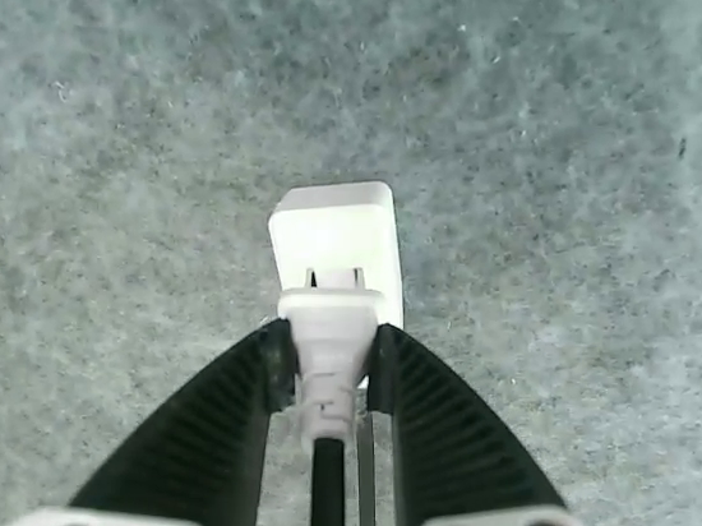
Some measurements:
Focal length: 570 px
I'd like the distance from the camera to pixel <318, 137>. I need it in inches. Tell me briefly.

Maybe 5.8 inches.

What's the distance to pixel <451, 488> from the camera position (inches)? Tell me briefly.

Depth: 3.4 inches.

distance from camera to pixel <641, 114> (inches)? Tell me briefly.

It's roughly 5.2 inches from the lens.

